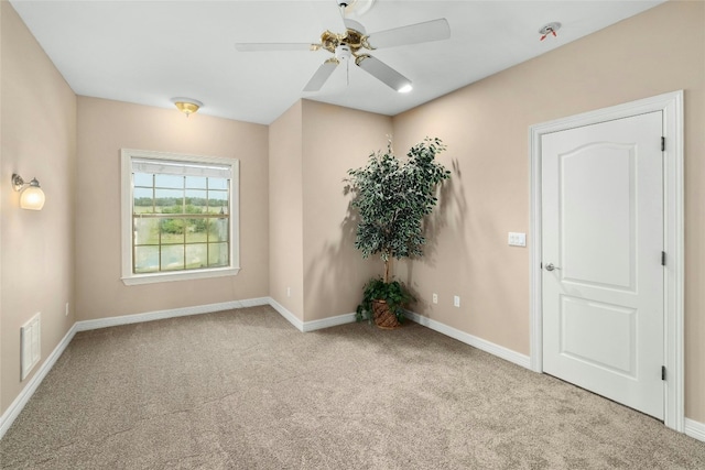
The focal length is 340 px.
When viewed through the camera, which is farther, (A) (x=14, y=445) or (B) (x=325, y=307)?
(B) (x=325, y=307)

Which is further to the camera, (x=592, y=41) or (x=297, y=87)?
(x=297, y=87)

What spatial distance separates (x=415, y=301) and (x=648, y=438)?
2431mm

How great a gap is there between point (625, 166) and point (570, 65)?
923 millimetres

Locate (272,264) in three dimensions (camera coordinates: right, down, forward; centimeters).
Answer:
(-116, 43, 491)

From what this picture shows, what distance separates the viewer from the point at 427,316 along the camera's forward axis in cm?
404

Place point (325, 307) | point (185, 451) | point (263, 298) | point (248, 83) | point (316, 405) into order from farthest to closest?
point (263, 298) → point (325, 307) → point (248, 83) → point (316, 405) → point (185, 451)

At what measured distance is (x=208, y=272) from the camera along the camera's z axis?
4609mm

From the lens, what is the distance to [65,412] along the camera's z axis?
229cm

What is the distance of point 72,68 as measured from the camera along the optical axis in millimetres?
3117

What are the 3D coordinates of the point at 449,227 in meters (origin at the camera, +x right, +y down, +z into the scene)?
(1.07, -0.08, 3.70)

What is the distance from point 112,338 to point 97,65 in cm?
274

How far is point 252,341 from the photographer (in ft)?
11.8

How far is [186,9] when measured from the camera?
7.36ft

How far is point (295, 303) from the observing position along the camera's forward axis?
4.15 meters

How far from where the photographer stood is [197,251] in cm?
466

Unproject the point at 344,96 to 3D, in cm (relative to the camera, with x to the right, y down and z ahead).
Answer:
(-9, -157, 381)

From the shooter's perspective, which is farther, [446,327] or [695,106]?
[446,327]

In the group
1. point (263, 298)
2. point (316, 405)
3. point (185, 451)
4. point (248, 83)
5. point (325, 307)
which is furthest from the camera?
point (263, 298)

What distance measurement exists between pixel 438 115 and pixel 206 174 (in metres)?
3.12

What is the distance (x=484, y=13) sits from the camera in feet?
7.51

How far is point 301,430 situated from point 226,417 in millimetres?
539

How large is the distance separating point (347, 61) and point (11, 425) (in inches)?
139
